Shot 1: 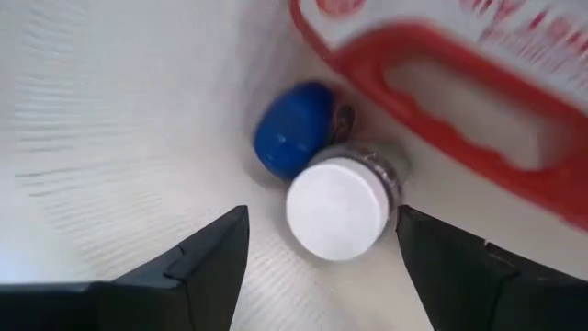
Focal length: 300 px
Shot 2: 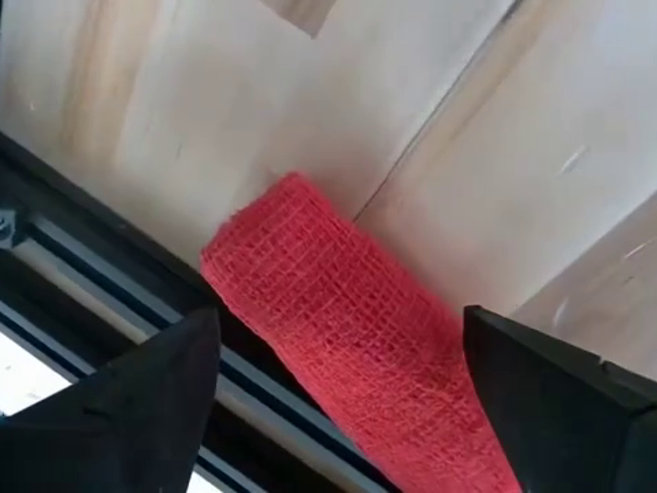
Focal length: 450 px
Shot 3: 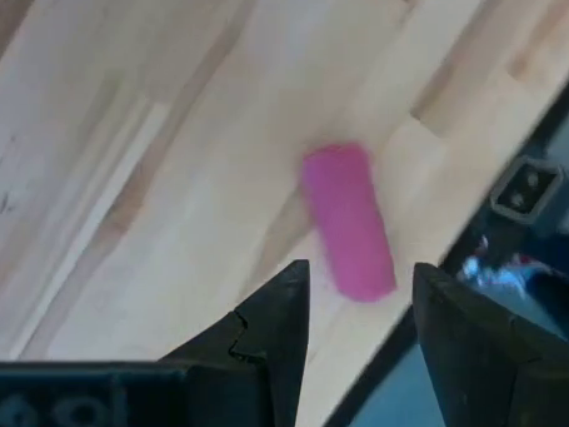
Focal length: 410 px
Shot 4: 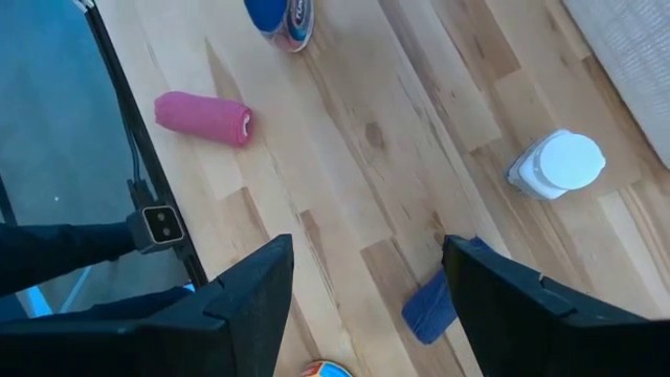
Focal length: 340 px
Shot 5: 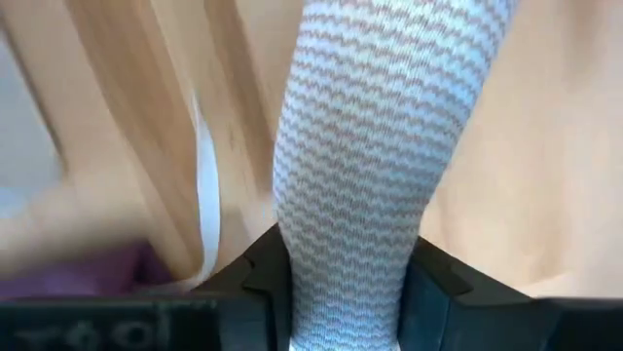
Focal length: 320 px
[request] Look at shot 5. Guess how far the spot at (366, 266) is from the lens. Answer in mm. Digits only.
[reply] 74
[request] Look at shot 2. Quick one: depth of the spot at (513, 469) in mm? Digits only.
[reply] 88
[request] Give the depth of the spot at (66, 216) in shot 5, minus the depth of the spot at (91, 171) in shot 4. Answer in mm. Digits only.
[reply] -1356
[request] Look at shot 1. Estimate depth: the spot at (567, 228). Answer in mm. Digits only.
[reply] 200
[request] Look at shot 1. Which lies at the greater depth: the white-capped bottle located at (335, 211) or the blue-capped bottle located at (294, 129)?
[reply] blue-capped bottle
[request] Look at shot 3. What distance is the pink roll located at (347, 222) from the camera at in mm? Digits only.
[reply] 260
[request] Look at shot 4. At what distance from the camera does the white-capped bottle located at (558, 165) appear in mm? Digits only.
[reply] 239
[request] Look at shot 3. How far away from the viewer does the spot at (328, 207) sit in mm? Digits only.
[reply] 258
